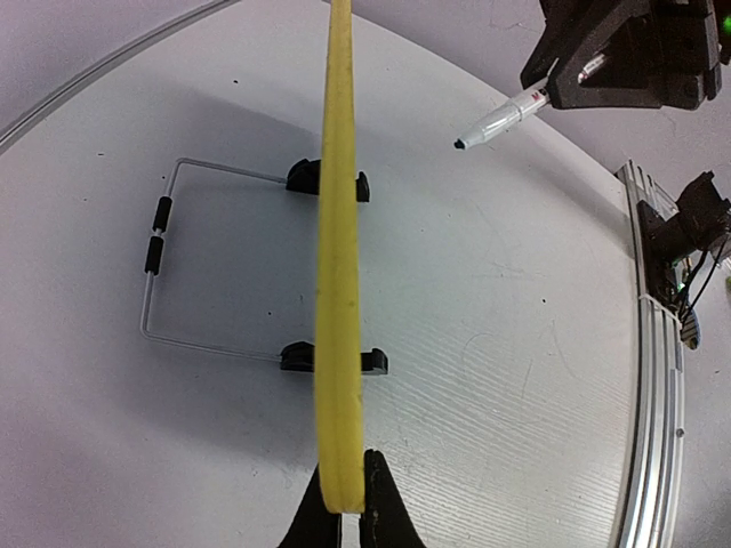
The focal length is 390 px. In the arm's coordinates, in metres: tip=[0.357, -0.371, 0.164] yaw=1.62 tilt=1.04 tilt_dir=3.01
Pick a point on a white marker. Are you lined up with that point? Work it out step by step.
White marker: at (531, 99)
Where the gripper would land if it went straight down: (284, 475)
Error right in the image ≈ 0.058 m
Error up in the image ≈ 0.122 m
Image right, in the arm's axes = (cos(yaw), sin(yaw)) = (cos(1.62), sin(1.62)) = (-0.049, 0.999)
Image up, in the arm's axes = (-sin(yaw), cos(yaw)) = (-0.999, -0.049)
Move = error right × image right + error up × image up = 0.058 × (-0.049, 0.999) + 0.122 × (-0.999, -0.049) = (-0.125, 0.052) m
Goal = tip + move = (0.357, -0.371) + (-0.125, 0.052) = (0.232, -0.319) m
Distance to move = √((-0.125)² + 0.052²) = 0.135 m
Lined up (within 0.02 m)? 0.135 ≥ 0.02, so no
